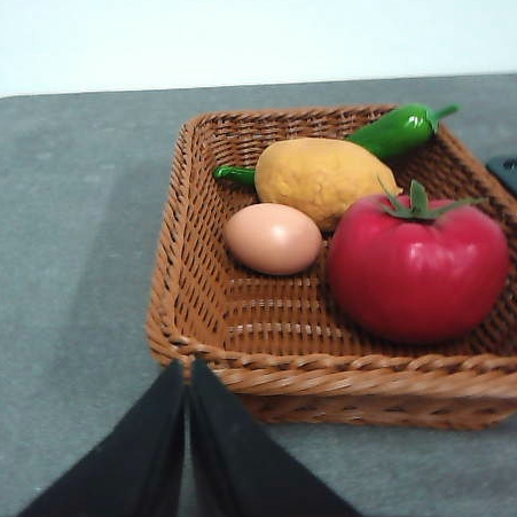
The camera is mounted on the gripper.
Relative to the fingertips, the closer of the basket near (202, 319) and the egg near (272, 236) is the basket.
The camera depth at the tomato near (417, 266) is 9 inches.
To center on the tomato near (417, 266), the arm must translate right.
